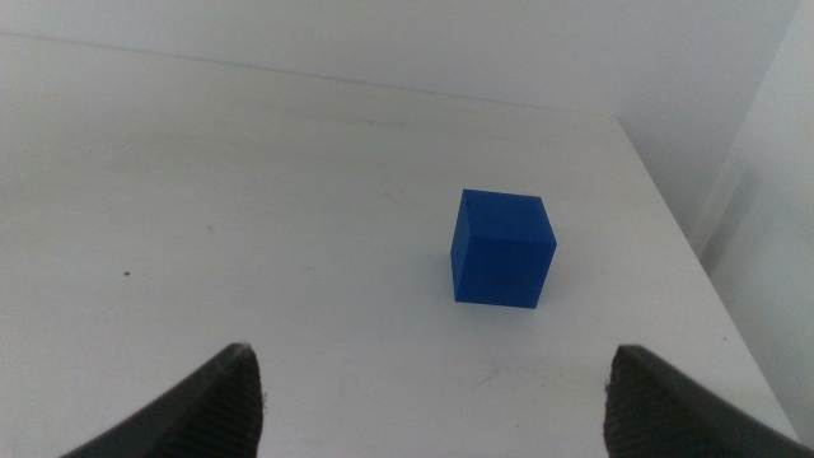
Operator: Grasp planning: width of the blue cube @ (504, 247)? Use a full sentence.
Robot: The real width of the blue cube @ (504, 247) is roughly 6.4 cm.
